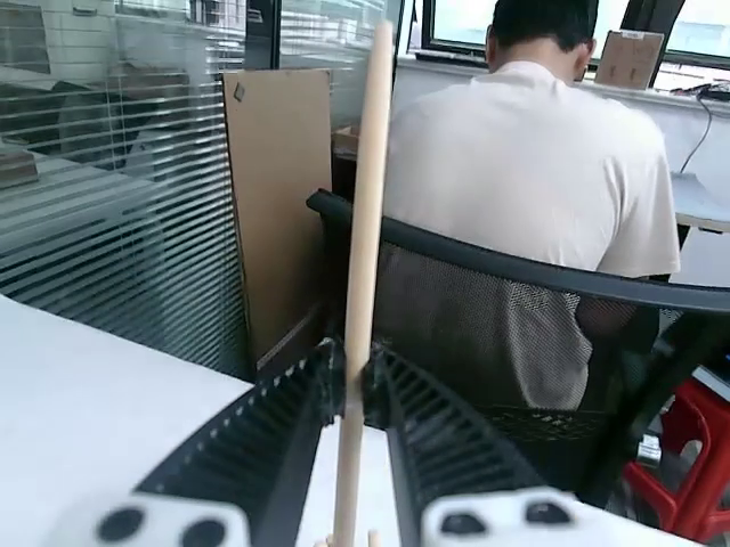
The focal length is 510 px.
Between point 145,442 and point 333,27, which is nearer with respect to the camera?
point 145,442

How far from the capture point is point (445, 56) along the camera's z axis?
2.079m

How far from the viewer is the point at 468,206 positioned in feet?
2.407

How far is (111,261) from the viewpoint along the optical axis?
1.006 m

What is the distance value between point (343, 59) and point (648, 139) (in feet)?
3.735

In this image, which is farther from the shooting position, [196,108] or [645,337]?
[196,108]

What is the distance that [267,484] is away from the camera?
0.085 m

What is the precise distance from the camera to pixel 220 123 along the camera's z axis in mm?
1200

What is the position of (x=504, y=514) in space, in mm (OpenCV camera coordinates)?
(19, 35, 76)

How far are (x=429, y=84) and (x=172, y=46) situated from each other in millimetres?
1229

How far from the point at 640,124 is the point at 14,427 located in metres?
0.834

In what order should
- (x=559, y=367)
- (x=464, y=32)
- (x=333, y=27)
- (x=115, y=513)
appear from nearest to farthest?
(x=115, y=513)
(x=559, y=367)
(x=333, y=27)
(x=464, y=32)

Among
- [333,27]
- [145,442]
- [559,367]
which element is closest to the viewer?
[145,442]

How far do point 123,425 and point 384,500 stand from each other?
25.3 cm

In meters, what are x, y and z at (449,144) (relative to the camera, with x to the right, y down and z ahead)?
(0.109, -0.193, 0.762)

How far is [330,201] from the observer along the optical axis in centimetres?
57.7

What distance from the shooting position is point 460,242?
0.529 m

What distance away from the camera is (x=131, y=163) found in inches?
39.92

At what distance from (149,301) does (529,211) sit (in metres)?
0.825

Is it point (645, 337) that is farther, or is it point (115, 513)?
point (645, 337)

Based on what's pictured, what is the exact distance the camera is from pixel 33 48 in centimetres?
80.2

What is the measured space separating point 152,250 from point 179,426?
70.1 cm

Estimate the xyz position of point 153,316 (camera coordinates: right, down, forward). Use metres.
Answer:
(-0.490, 0.093, 1.133)
